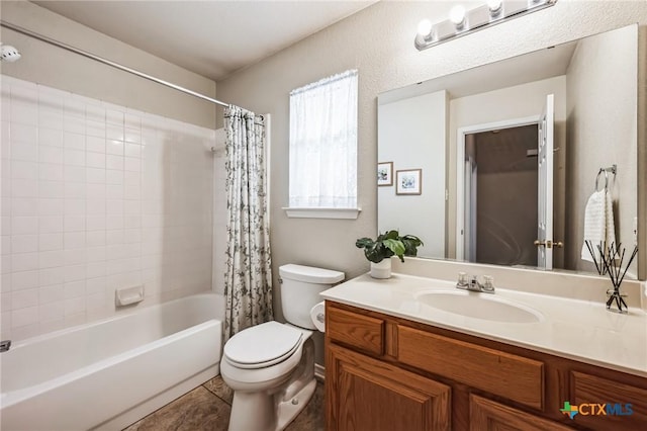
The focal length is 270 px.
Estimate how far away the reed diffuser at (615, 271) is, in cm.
106.2
